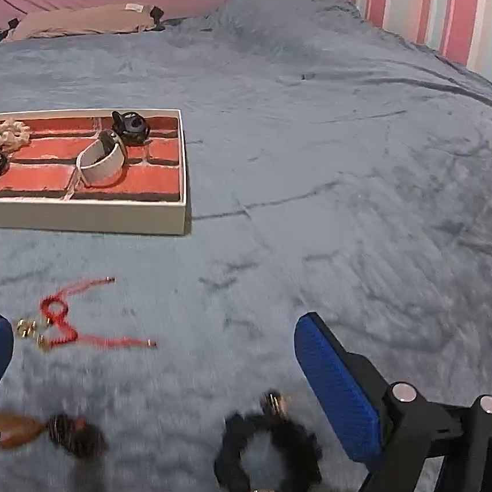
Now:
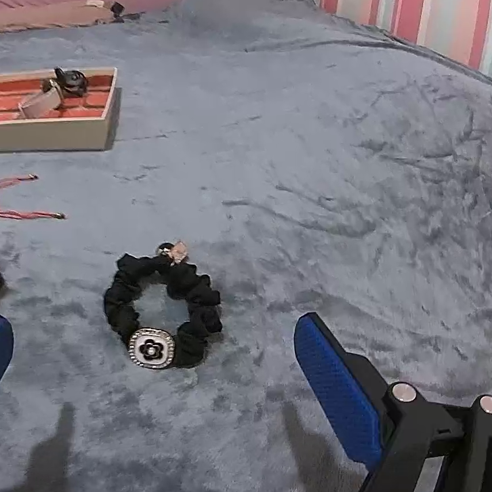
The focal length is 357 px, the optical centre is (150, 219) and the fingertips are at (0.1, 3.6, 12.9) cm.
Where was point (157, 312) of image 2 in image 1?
[261, 464]
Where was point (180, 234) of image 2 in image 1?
[281, 370]
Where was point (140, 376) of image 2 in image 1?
out of view
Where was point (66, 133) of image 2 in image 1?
[140, 216]
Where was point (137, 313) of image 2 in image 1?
[246, 474]
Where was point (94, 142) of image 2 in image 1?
[172, 226]
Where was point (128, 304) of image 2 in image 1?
[238, 465]
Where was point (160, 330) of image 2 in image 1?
[268, 490]
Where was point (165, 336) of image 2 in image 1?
out of view
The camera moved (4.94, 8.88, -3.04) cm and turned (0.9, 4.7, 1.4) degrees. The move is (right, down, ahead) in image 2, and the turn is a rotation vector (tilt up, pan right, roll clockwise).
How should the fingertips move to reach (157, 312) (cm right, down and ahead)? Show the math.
Same point in image 1: (261, 464)
Lens distortion: too large to triangulate
Estimated depth ≈ 19.1 cm
Right of the camera = (x - centre x) * depth / focal length = (157 - 150) * 19.1 / 357 = 0.4 cm
Down from the camera = (y - centre y) * depth / focal length = (312 - 219) * 19.1 / 357 = 5.0 cm
Offset = (right, down, depth) - fingertips = (0.4, 5.0, 19.1) - (0.1, 3.6, 12.9) = (0.3, 1.4, 6.2) cm
Between the fingers? no
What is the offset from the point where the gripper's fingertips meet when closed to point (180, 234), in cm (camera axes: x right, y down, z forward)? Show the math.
Same point in image 1: (281, 370)
Lens distortion: too large to triangulate
Estimated depth ≈ 24.2 cm
Right of the camera = (x - centre x) * depth / focal length = (180 - 150) * 24.2 / 357 = 2.0 cm
Down from the camera = (y - centre y) * depth / focal length = (234 - 219) * 24.2 / 357 = 1.0 cm
Offset = (right, down, depth) - fingertips = (2.0, 1.0, 24.2) - (0.1, 3.6, 12.9) = (1.9, -2.6, 11.3) cm
Between the fingers? no
